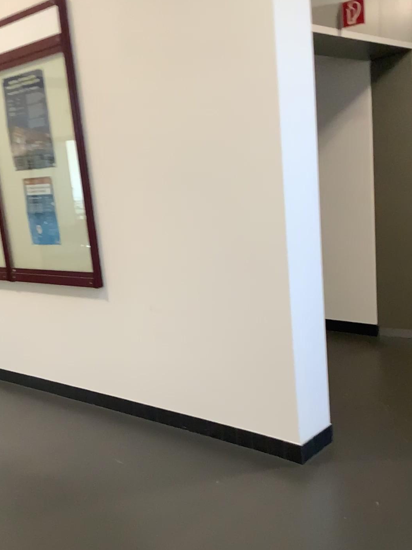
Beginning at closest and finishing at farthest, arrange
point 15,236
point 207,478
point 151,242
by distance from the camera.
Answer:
point 207,478 → point 151,242 → point 15,236

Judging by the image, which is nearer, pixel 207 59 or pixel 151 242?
pixel 207 59

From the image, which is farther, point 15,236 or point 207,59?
point 15,236

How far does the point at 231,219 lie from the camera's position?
3.00 meters

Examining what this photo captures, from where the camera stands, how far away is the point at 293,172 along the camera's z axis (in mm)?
2836

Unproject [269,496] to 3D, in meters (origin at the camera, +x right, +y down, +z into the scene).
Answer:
(0.28, 0.97, 2.72)

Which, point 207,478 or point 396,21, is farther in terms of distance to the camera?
point 396,21

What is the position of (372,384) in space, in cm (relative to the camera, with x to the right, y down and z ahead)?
(105, 69, 395)

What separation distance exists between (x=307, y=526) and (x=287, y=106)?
5.79 feet

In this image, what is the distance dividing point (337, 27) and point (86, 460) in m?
2.78

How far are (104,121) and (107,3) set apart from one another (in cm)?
58

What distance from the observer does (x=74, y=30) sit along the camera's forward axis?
3.43 m

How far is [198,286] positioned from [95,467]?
106cm

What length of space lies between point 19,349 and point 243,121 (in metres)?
2.49

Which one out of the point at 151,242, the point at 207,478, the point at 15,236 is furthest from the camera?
the point at 15,236

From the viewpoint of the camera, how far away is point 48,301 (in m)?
4.11

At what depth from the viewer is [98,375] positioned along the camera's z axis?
154 inches

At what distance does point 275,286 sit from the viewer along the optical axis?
9.53 ft

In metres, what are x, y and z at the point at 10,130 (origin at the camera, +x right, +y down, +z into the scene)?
(-1.24, -0.91, 3.97)

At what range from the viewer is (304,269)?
118 inches

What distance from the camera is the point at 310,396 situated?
10.1 ft

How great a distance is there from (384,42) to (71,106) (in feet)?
6.73

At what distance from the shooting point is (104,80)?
3368 mm
